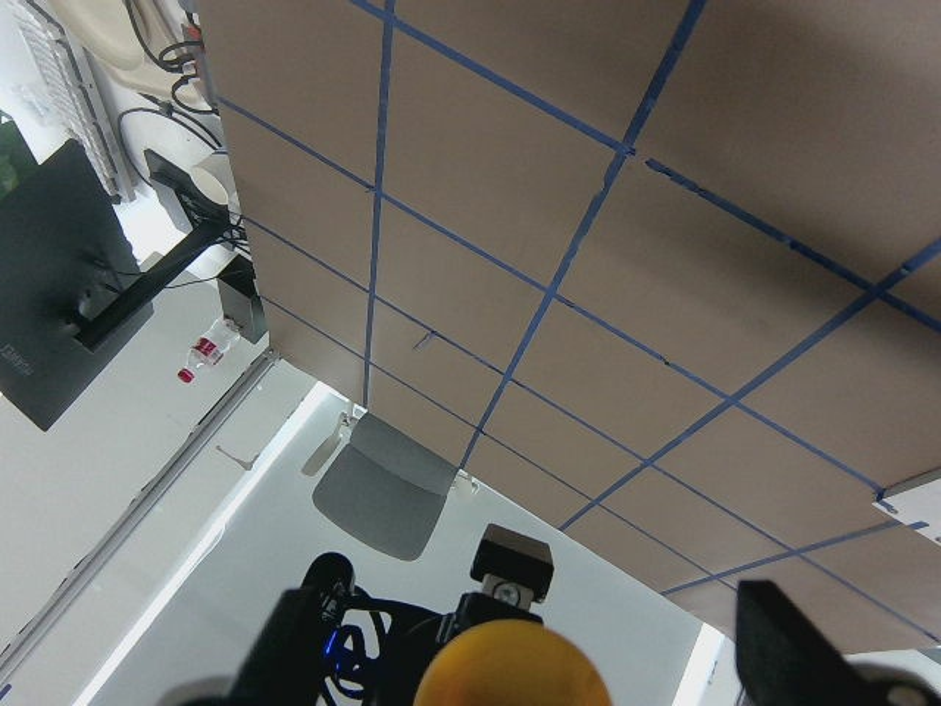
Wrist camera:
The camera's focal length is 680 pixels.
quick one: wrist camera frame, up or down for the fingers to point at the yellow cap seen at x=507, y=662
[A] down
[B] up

[A]

